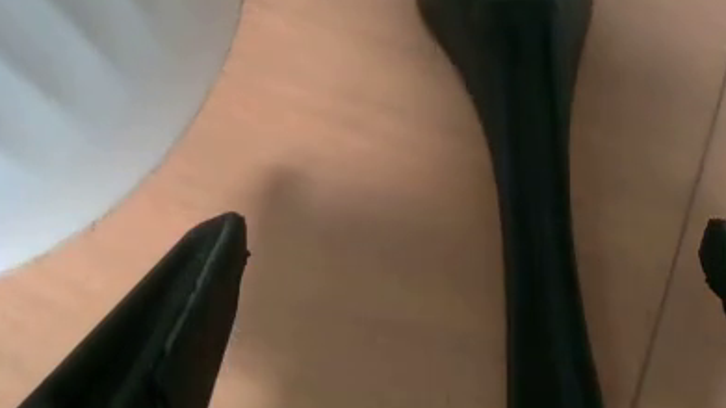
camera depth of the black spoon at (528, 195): 6 inches
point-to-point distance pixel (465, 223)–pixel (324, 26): 3 inches
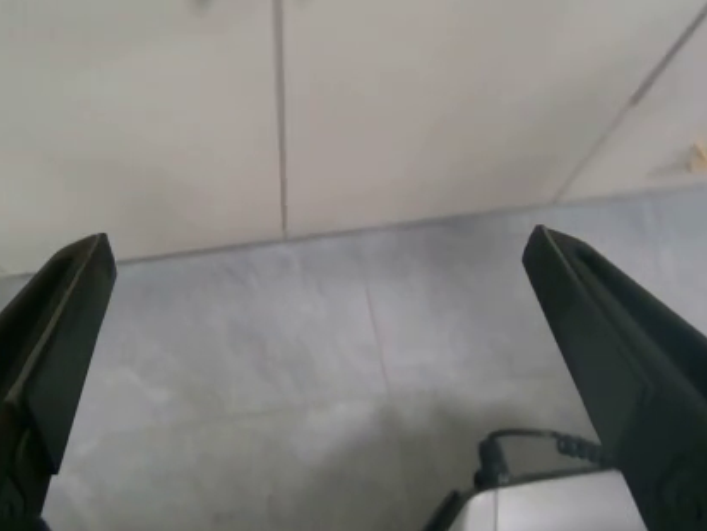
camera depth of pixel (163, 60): 17 inches
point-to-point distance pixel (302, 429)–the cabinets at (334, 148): 16 inches
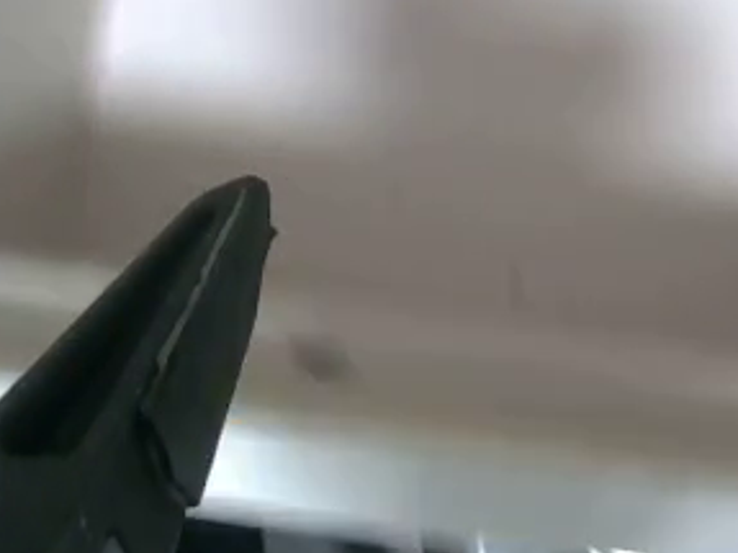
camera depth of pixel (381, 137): 14 inches
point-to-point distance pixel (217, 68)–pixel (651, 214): 7 inches
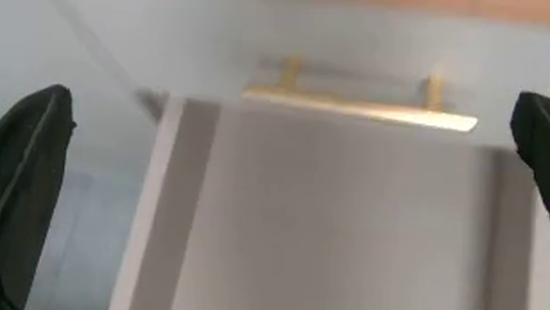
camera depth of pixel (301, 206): 25 inches
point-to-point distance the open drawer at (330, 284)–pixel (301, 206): 3 inches
